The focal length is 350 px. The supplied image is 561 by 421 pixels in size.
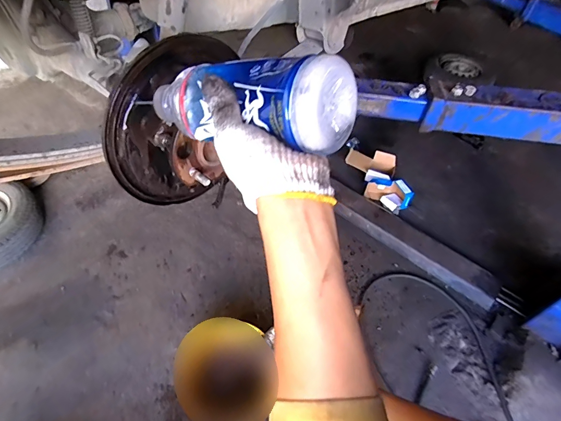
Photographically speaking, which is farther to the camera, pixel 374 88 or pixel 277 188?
pixel 374 88

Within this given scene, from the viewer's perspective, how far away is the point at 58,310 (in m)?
1.500

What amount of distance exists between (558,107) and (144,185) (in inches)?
34.46

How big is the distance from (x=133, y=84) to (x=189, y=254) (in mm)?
1476

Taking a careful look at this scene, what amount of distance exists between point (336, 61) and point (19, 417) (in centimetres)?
165.4

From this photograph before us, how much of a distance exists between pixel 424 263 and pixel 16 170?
1766 mm

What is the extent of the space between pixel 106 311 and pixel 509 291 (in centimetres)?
183.9

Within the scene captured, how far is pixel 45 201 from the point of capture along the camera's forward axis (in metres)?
2.035

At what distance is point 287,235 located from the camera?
0.257 metres

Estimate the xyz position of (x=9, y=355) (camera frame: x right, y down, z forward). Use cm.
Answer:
(-109.6, 58.5, 137.0)

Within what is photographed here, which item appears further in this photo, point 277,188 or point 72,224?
point 72,224

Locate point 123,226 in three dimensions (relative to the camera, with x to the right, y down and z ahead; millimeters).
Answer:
(-880, 89, 1930)

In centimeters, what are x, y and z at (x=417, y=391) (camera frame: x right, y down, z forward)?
(53.8, 71.0, 141.2)

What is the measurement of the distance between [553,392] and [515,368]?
0.129 metres

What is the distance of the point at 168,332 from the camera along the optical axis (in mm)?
1482

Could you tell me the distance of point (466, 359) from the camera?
1507 mm

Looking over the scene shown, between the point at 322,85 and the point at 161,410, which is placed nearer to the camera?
the point at 322,85

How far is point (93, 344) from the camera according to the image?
4.734 feet

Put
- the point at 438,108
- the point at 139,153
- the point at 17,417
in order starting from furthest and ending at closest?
the point at 17,417
the point at 438,108
the point at 139,153

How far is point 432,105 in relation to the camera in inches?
32.00

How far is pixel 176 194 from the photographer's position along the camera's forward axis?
1.847 feet

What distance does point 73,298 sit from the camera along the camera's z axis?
1.541 m

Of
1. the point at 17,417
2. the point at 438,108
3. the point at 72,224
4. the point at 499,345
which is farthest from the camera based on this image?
the point at 72,224
